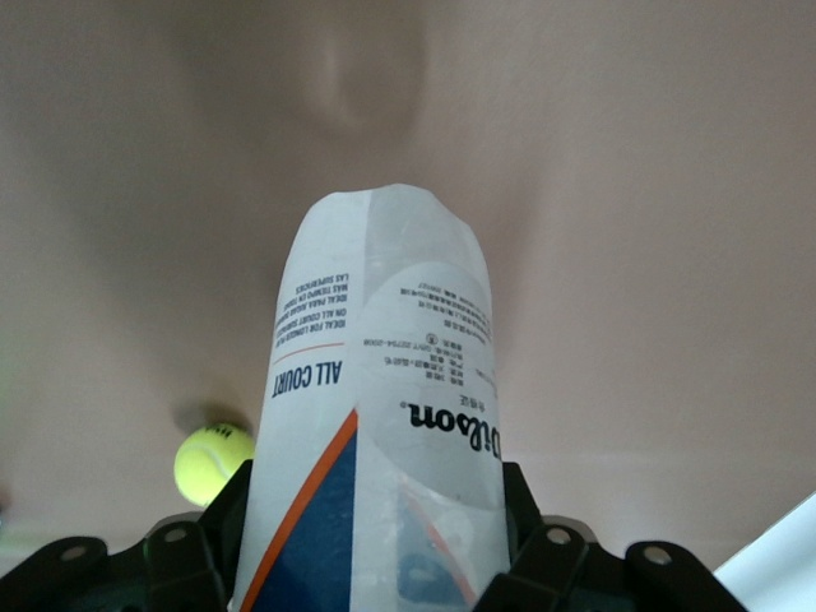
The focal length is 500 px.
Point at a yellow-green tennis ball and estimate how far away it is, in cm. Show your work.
Position in the image: (211, 455)
Opposite edges: (180, 491), (237, 427)
Span in pixels = √((237 − 180)² + (491 − 427)²) = 86 px
Physical span ≈ 7.0 cm
Distance = focal length × physical span ÷ span in pixels = 500 × 7.0 ÷ 86 = 40.7 cm
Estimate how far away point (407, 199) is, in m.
0.155
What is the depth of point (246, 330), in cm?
36.3
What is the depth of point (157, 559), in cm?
10.3
